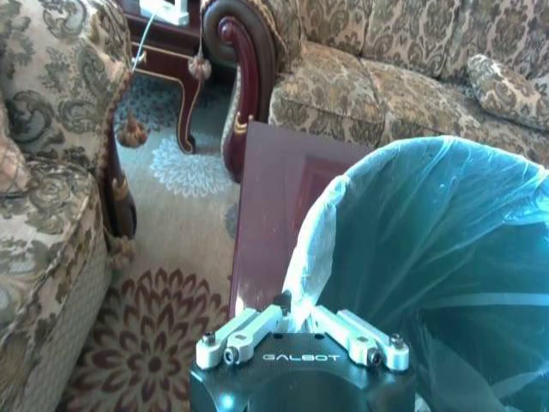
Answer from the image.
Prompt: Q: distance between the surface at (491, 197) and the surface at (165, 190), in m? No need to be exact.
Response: 1.32 meters

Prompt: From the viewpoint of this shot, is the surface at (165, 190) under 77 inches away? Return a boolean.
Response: true

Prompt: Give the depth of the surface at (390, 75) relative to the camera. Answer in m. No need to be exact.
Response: 1.53 meters

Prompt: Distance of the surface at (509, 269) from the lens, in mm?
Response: 227 millimeters

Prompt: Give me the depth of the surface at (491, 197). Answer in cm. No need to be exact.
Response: 21 centimeters

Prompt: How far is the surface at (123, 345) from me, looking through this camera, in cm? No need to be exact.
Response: 92 centimeters

